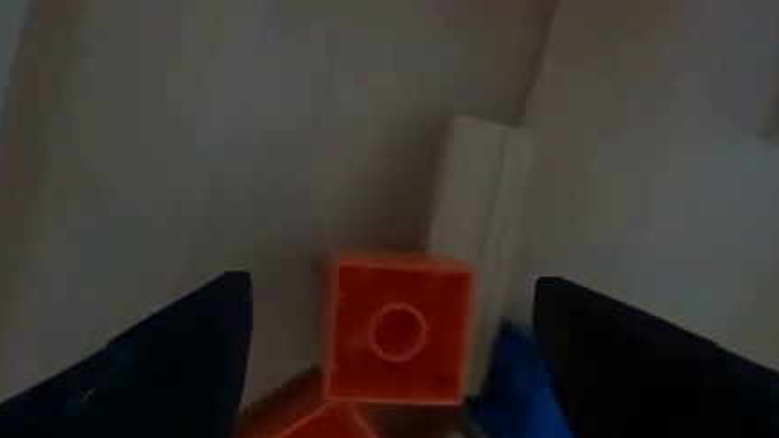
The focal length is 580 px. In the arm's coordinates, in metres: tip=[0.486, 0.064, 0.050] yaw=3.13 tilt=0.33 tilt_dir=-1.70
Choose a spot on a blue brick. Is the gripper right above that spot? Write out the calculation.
Blue brick: at (519, 408)
Spot straight below the gripper: (389, 277)
Offset right in the picture ~ 0.034 m
Offset up in the picture ~ -0.035 m
Picture right, in the arm's axes = (cos(yaw), sin(yaw)) = (cos(3.13), sin(3.13)) = (-1.000, 0.012)
Picture up, in the arm's axes = (-sin(yaw), cos(yaw)) = (-0.012, -1.000)
Move = offset right * picture right + offset up * picture up = 0.034 * (-1.000, 0.012) + (-0.035) * (-0.012, -1.000) = (-0.034, 0.035) m
Goal = tip + move = (0.486, 0.064) + (-0.034, 0.035) = (0.452, 0.099) m
Length of the move = sqrt((-0.034)**2 + 0.035**2) = 0.049 m
Lined up (within 0.02 m)? 0.049 >= 0.02, so no
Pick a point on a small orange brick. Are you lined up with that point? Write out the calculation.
Small orange brick: at (397, 331)
Spot straight below the gripper: (389, 277)
Offset right in the picture ~ 0.002 m
Offset up in the picture ~ -0.012 m
Picture right, in the arm's axes = (cos(yaw), sin(yaw)) = (cos(3.13), sin(3.13)) = (-1.000, 0.012)
Picture up, in the arm's axes = (-sin(yaw), cos(yaw)) = (-0.012, -1.000)
Move = offset right * picture right + offset up * picture up = 0.002 * (-1.000, 0.012) + (-0.012) * (-0.012, -1.000) = (-0.002, 0.012) m
Goal = tip + move = (0.486, 0.064) + (-0.002, 0.012) = (0.484, 0.076) m
Length of the move = sqrt((-0.002)**2 + 0.012**2) = 0.012 m
Lined up (within 0.02 m)? 0.012 < 0.02, so yes
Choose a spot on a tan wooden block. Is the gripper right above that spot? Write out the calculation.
Tan wooden block: at (487, 212)
Spot straight below the gripper: (389, 277)
Offset right in the picture ~ 0.029 m
Offset up in the picture ~ 0.013 m
Picture right, in the arm's axes = (cos(yaw), sin(yaw)) = (cos(3.13), sin(3.13)) = (-1.000, 0.012)
Picture up, in the arm's axes = (-sin(yaw), cos(yaw)) = (-0.012, -1.000)
Move = offset right * picture right + offset up * picture up = 0.029 * (-1.000, 0.012) + 0.013 * (-0.012, -1.000) = (-0.029, -0.013) m
Goal = tip + move = (0.486, 0.064) + (-0.029, -0.013) = (0.457, 0.051) m
Length of the move = sqrt((-0.029)**2 + (-0.013)**2) = 0.032 m
Lined up (within 0.02 m)? 0.032 >= 0.02, so no
